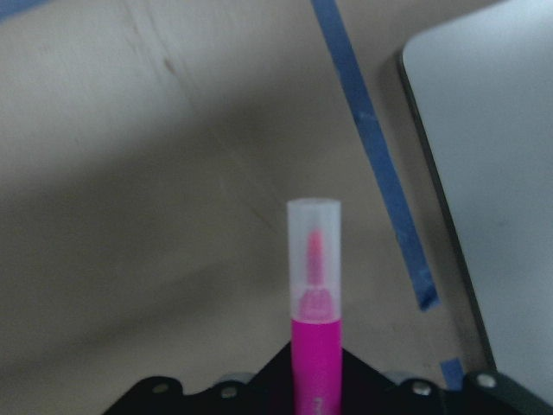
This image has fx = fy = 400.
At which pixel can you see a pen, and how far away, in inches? (x=314, y=298), 5.2 inches
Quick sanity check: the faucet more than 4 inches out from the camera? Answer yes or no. I'd need a view that shows the faucet, and this one doesn't.
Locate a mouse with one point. I can't spot any mouse.
